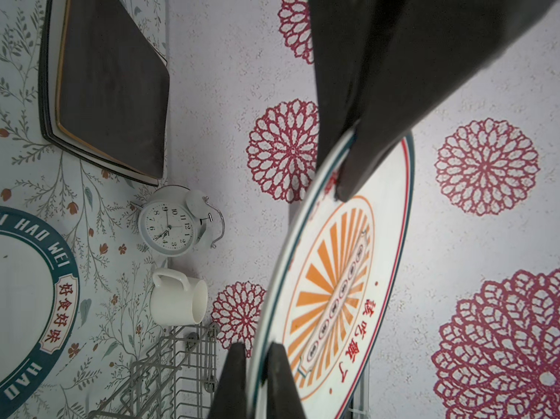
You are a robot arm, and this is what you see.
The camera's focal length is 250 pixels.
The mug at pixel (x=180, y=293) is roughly 0.114m across.
